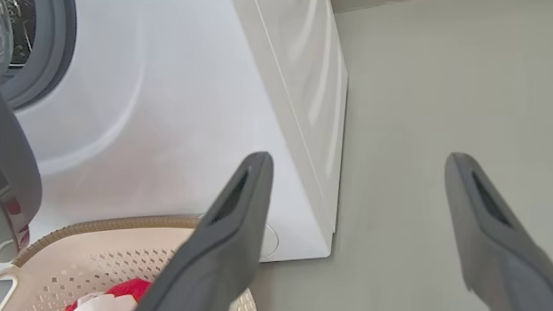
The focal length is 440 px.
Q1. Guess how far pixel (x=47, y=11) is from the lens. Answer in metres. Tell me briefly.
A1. The distance between the lens and pixel (x=47, y=11) is 0.428 m.

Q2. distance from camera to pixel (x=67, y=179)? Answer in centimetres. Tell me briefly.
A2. In this image, the depth of pixel (x=67, y=179) is roughly 56.3 cm.

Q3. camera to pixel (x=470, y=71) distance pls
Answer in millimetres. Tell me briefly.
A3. The distance between the lens and pixel (x=470, y=71) is 873 mm.

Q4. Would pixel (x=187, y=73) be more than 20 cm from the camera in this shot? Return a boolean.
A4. true

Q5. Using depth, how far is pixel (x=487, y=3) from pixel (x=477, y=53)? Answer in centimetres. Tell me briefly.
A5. The segment joining pixel (x=487, y=3) and pixel (x=477, y=53) has a length of 25.8 cm.

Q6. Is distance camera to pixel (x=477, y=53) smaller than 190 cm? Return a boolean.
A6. true

